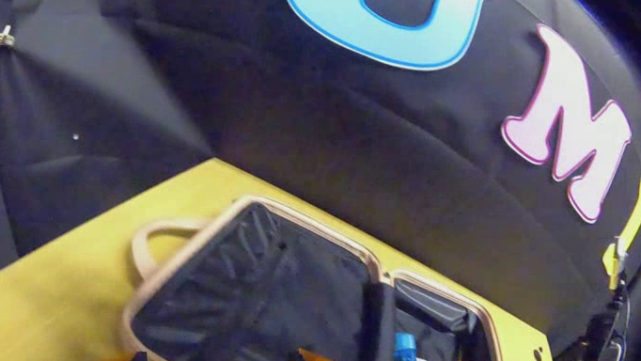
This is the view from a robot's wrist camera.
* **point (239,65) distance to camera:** 18.6 inches
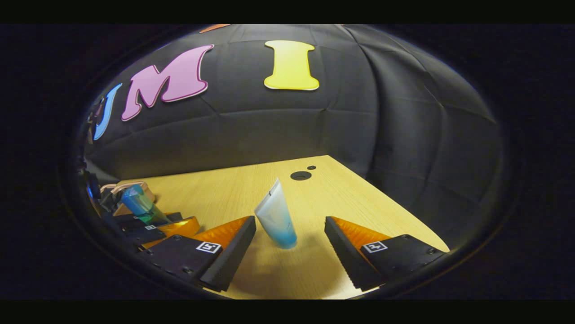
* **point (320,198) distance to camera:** 10.5 inches
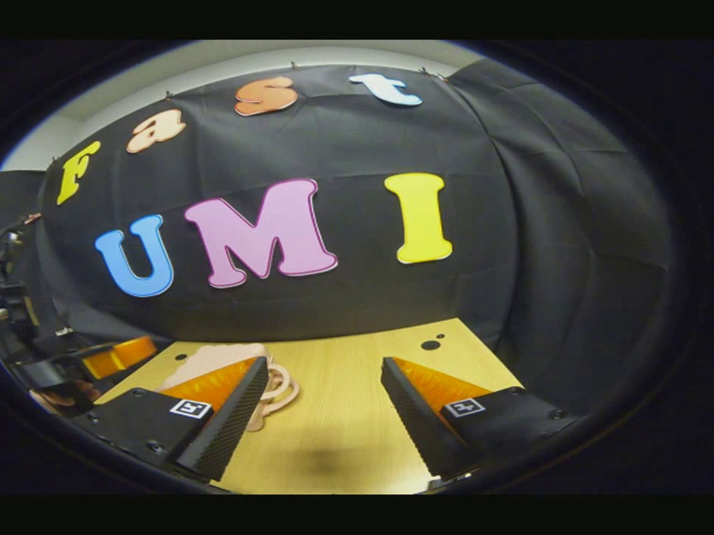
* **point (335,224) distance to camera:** 20.9 inches
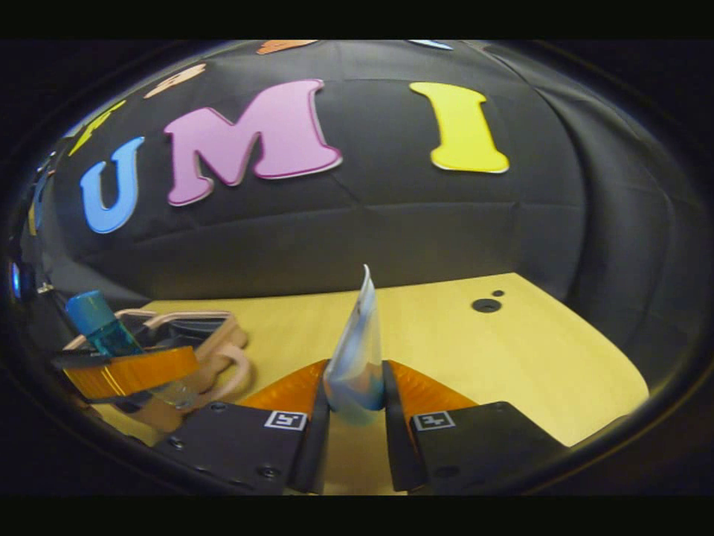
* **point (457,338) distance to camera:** 10.4 inches
